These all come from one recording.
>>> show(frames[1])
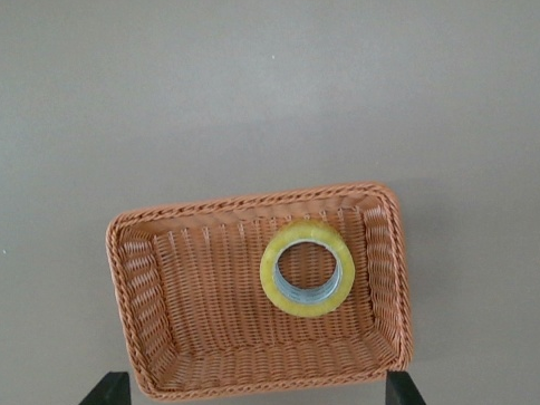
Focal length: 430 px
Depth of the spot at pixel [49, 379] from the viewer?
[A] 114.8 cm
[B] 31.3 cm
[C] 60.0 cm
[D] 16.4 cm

[C]

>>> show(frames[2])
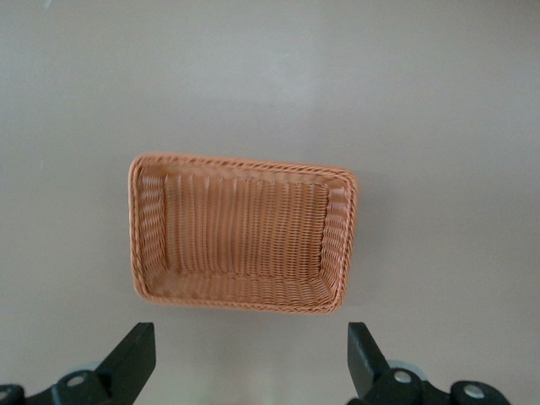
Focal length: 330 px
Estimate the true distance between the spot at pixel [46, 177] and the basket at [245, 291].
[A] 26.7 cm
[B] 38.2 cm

[B]

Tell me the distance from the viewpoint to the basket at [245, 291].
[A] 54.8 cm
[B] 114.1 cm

[A]

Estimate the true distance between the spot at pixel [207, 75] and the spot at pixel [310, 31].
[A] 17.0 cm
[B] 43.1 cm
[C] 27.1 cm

[A]

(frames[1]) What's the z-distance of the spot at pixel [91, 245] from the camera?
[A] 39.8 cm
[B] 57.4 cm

[B]

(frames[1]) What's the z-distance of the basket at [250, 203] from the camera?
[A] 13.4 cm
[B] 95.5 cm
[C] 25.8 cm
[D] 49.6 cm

[D]

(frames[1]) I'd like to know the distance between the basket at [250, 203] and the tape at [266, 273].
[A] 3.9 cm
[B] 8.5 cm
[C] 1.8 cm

[B]

